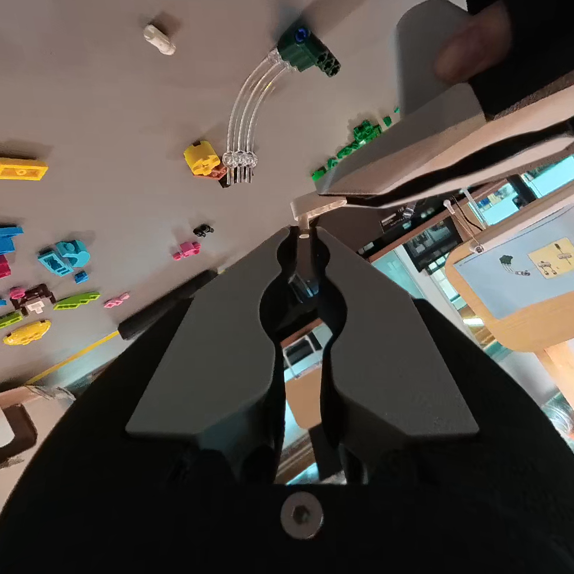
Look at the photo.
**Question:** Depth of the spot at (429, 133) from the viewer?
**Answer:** 11.0 centimeters

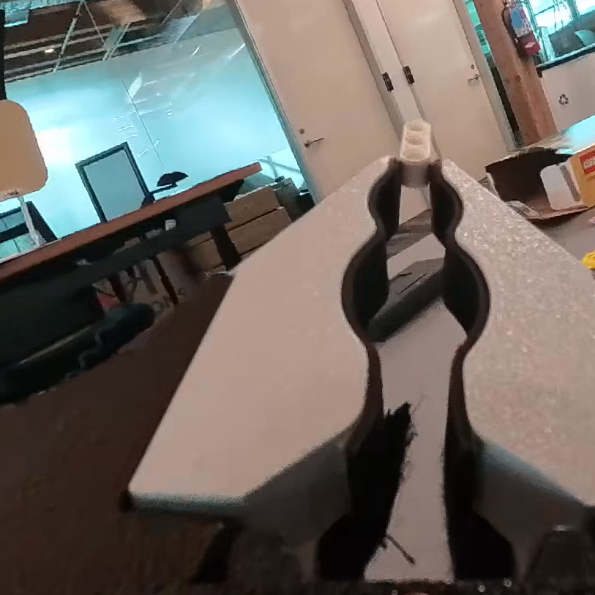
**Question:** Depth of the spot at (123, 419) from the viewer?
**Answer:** 8.0 centimeters

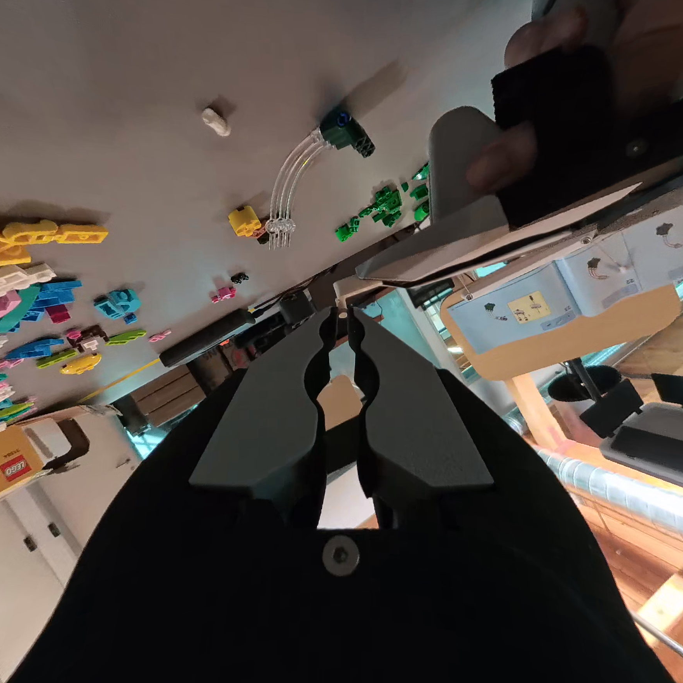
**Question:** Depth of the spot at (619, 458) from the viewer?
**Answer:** 69.5 centimeters

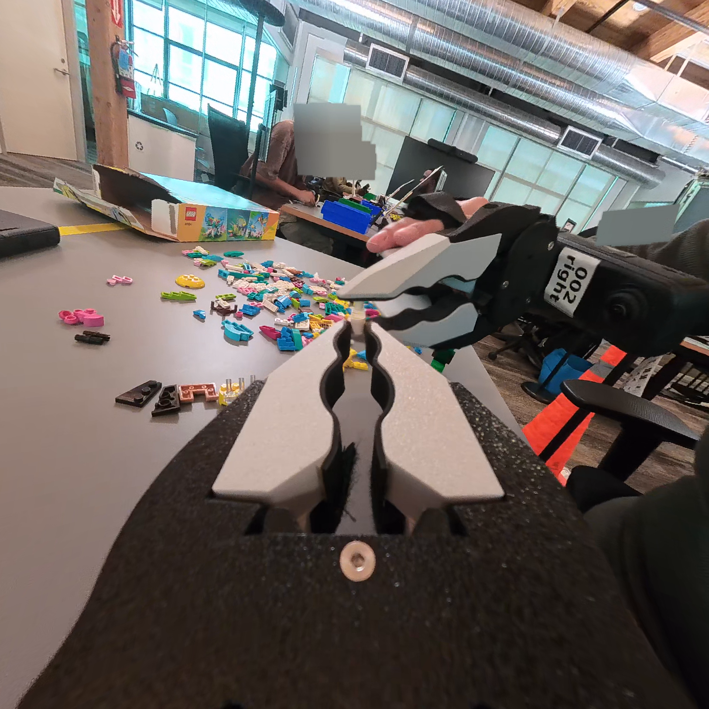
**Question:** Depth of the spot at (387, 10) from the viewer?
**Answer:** 387.1 centimeters

